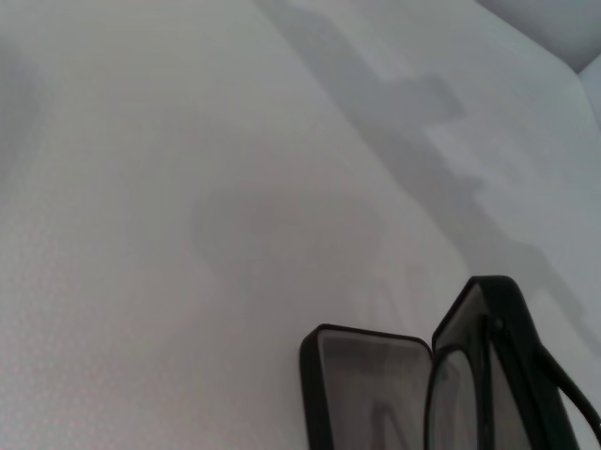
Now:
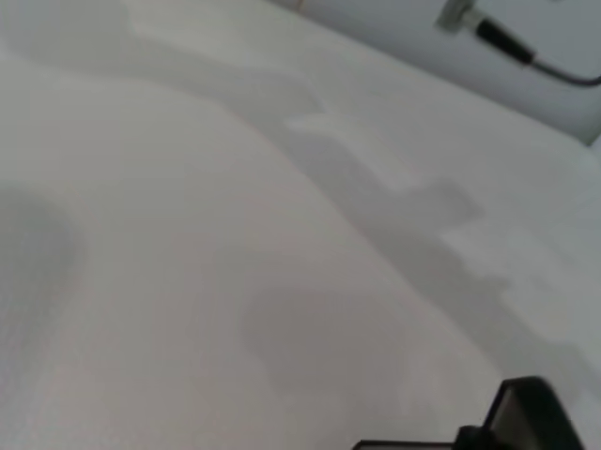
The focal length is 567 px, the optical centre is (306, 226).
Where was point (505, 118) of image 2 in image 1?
[500, 30]
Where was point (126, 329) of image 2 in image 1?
[93, 189]
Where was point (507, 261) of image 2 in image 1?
[484, 172]
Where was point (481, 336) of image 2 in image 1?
[450, 240]
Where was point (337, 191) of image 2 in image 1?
[323, 80]
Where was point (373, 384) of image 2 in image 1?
[341, 273]
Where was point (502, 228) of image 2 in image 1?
[484, 140]
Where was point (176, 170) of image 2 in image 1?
[153, 31]
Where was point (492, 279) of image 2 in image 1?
[467, 188]
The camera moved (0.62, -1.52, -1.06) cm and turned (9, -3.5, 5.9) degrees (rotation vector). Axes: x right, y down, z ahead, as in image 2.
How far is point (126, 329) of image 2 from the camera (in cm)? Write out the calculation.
Same point in image 1: (93, 189)
Lens distortion: small
Without the rotation = (93, 189) rotated by (-9, 3.5, -5.9) degrees = (133, 298)
Parallax in y = 298 - 329 = -31 px
Pixels from centre = 298 - 226 = 72 px
Depth = (focal length * move down - pixels from centre * move ahead) / parallax = (567 * (-1.52) - 72 * (-1.06)) / (-31) = (-861.84 - (-76.32)) / (-31) = -785.52 / (-31) = 25.3 cm
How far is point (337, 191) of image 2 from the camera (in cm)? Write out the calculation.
Same point in image 1: (323, 80)
Lens distortion: small
Without the rotation = (323, 80) rotated by (-9, 3.5, -5.9) degrees = (347, 169)
Parallax in y = 169 - 191 = -22 px
Pixels from centre = 169 - 226 = -57 px
Depth = (focal length * move down - pixels from centre * move ahead) / parallax = (567 * (-1.52) - (-57) * (-1.06)) / (-22) = (-861.84 - 60.42) / (-22) = -922.26 / (-22) = 41.9 cm
